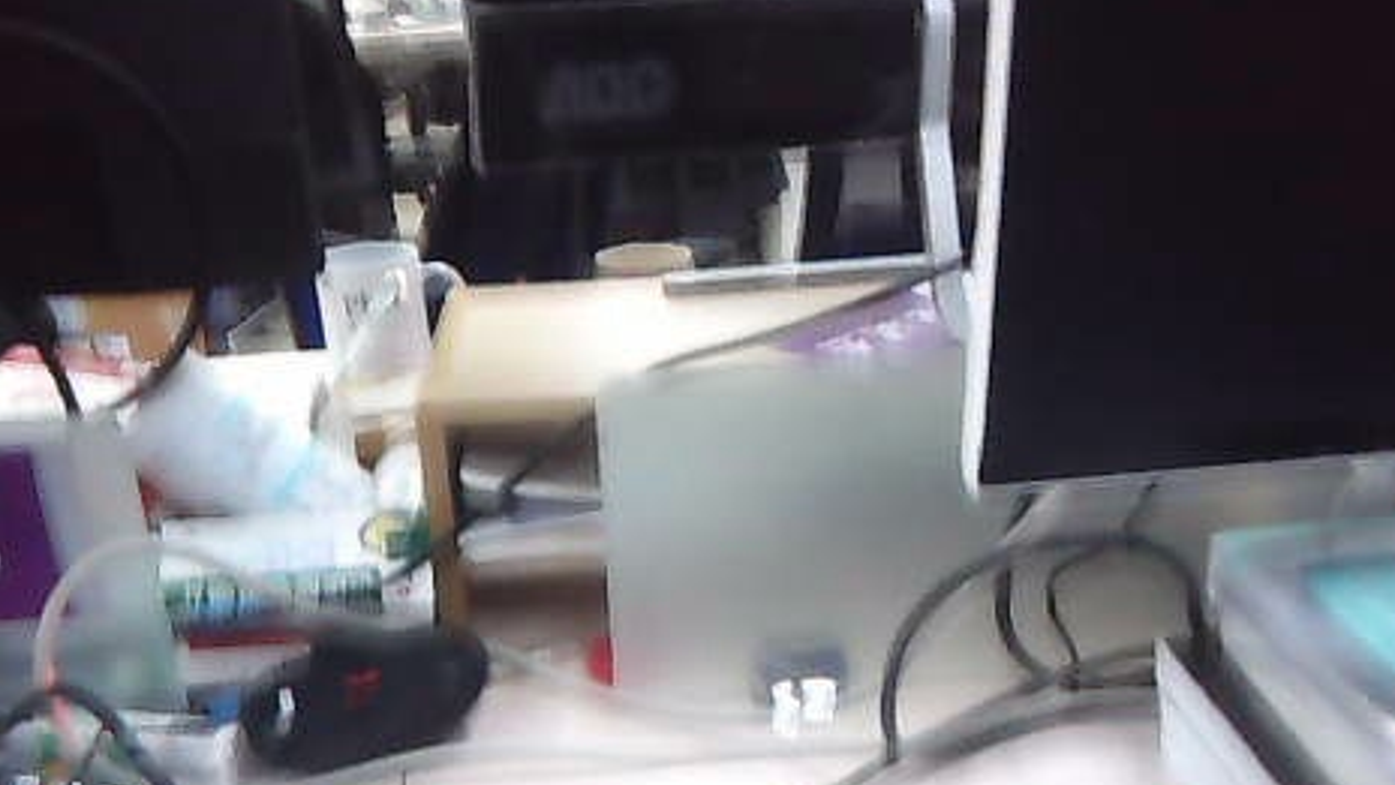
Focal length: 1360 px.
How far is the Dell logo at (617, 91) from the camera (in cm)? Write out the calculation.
True size ≈ 6.6 cm
Opposite edges: (543, 99), (678, 85)
Size in the image = √((678 - 543)² + (99 - 85)²) = 136 px
Distance = focal length · true size / size in the image = 1360 · 6.6 / 136 = 66.0 cm
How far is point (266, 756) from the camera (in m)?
0.600
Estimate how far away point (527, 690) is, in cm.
67.0
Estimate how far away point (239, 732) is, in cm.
60.7
